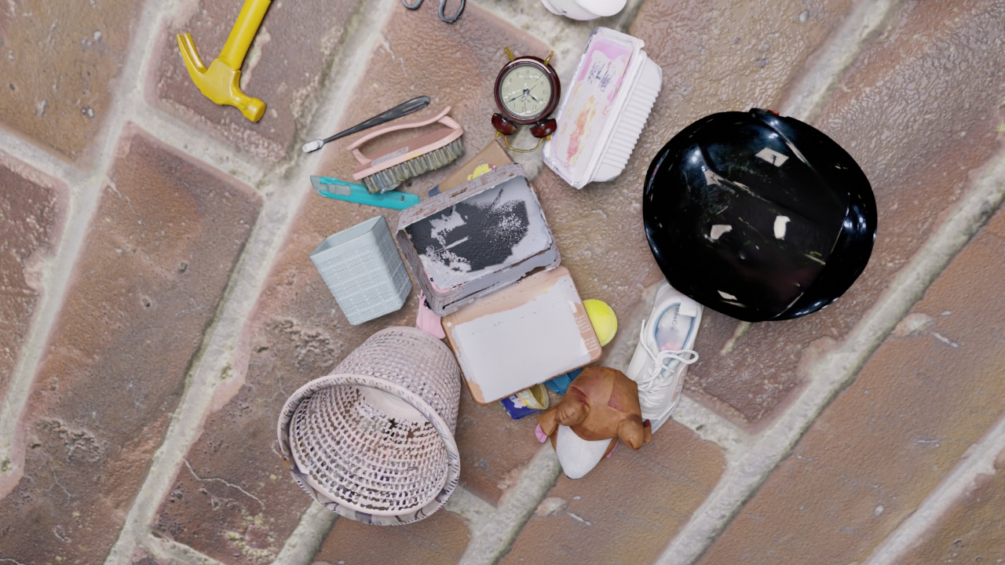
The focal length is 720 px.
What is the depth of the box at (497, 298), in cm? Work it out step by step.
Opposite edges: (456, 185), (542, 383)
True span across the line of sight: about 26.8 cm
Span in pixels = sqrt((542 - 456)^2 + (383 - 185)^2) = 216 px
Depth = focal length * true span / span in pixels = 720 * 26.8 / 216 = 89.3 cm
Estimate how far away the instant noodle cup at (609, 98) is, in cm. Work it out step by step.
Opposite edges: (636, 37), (570, 184)
True span across the line of sight: about 18.8 cm
Span in pixels = sqrt((636 - 570)^2 + (184 - 37)^2) = 161 px
Depth = focal length * true span / span in pixels = 720 * 18.8 / 161 = 84.1 cm
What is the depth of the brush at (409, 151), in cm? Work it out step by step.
Opposite edges: (352, 176), (461, 126)
True span across the line of sight: about 15.0 cm
Span in pixels = sqrt((461 - 352)^2 + (176 - 126)^2) = 120 px
Depth = focal length * true span / span in pixels = 720 * 15.0 / 120 = 90.0 cm
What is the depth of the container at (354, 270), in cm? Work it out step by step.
Opposite edges: (344, 229), (381, 317)
True span across the line of sight: about 12.5 cm
Span in pixels = sqrt((381 - 344)^2 + (317 - 229)^2) = 95 px
Depth = focal length * true span / span in pixels = 720 * 12.5 / 95 = 94.7 cm
